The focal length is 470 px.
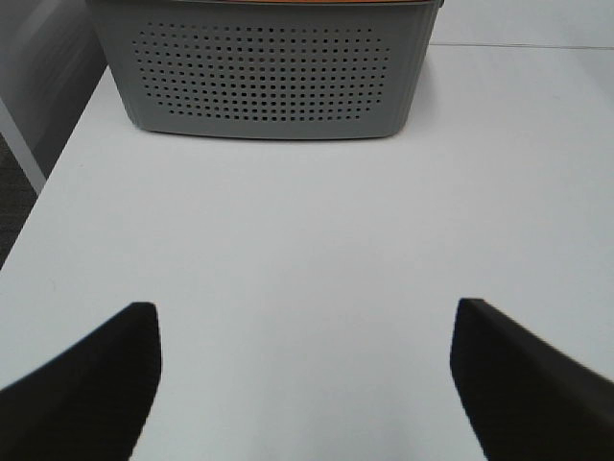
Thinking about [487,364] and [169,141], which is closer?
[487,364]

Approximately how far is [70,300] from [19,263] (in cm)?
6.7

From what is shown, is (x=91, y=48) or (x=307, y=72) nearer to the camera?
(x=307, y=72)

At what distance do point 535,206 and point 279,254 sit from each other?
0.885 ft

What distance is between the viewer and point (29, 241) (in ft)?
1.453

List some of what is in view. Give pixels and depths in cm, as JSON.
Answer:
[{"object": "basket", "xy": [269, 86], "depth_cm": 48.3}]

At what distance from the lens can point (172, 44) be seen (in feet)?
1.479

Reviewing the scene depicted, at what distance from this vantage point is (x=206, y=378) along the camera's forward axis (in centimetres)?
36.2

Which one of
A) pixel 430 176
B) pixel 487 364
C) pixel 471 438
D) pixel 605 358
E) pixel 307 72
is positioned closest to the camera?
pixel 487 364

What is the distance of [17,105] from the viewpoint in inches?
22.77

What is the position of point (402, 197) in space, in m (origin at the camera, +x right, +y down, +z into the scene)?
(0.102, -0.013, 0.496)

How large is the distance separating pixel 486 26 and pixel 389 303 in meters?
0.537

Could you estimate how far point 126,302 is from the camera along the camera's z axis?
0.404 metres

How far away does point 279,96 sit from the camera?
49.3 cm

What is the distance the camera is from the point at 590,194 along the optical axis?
50.6 centimetres

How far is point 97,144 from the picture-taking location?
53.6 cm

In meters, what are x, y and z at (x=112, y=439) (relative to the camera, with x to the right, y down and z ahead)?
(-0.038, 0.045, 0.094)

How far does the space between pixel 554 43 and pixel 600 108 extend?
157 millimetres
